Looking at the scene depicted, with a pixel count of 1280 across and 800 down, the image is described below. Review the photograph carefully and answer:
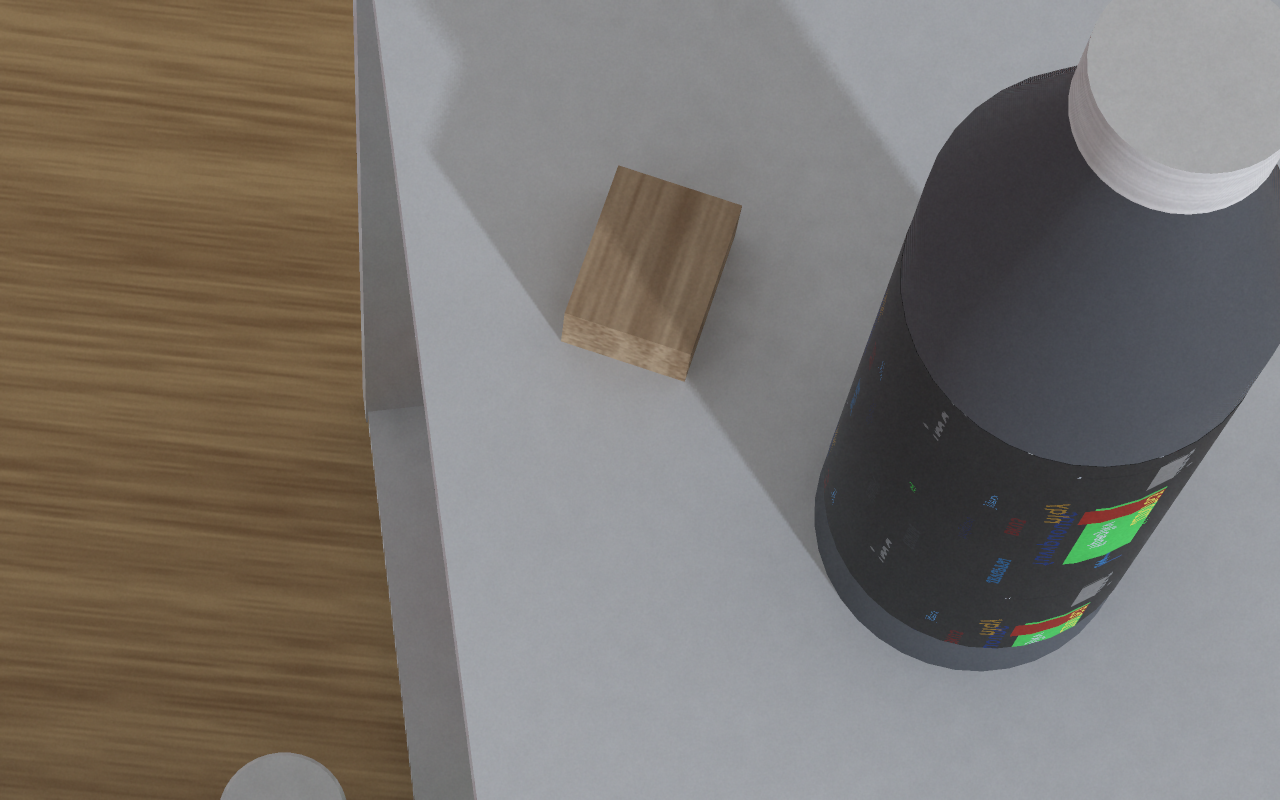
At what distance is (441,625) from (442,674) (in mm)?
14

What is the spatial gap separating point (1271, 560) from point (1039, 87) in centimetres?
16.5

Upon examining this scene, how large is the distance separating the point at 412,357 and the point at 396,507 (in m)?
0.050

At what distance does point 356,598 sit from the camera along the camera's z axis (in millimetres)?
928

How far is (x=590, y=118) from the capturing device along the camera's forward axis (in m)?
0.629

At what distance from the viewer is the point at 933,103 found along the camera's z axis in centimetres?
63.5

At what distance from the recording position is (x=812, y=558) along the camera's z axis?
600 millimetres

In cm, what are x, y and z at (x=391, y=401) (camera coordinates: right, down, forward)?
(-7.1, 0.0, 93.4)

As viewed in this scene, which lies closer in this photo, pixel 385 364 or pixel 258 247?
pixel 385 364

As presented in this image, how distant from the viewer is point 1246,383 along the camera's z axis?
479 millimetres

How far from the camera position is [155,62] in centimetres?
98.4

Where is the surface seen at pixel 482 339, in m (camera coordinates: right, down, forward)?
(-0.029, -0.011, 0.611)

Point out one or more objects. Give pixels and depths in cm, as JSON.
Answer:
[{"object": "bottle", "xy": [1061, 336], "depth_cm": 46.4}]

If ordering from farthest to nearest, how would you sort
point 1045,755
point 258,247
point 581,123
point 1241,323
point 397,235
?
1. point 258,247
2. point 397,235
3. point 581,123
4. point 1045,755
5. point 1241,323

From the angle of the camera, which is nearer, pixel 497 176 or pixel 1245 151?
pixel 1245 151

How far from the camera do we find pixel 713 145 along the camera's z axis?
0.628m

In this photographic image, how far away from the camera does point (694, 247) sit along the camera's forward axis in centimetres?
60.5

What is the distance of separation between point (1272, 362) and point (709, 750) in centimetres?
13.3
